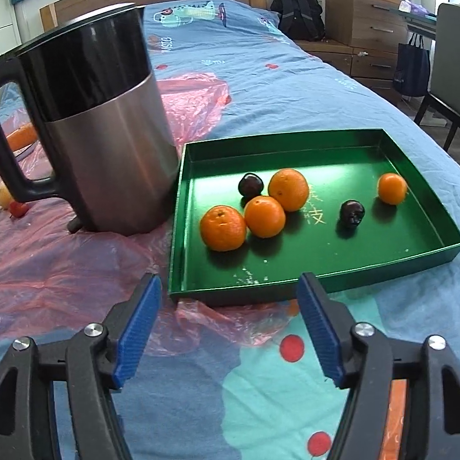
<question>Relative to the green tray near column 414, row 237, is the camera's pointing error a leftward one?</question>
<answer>yes</answer>
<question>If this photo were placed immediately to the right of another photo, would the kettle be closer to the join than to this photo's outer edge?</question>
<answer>yes</answer>
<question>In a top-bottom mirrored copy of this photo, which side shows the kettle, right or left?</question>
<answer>left</answer>
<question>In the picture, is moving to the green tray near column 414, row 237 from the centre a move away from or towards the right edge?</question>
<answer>towards</answer>
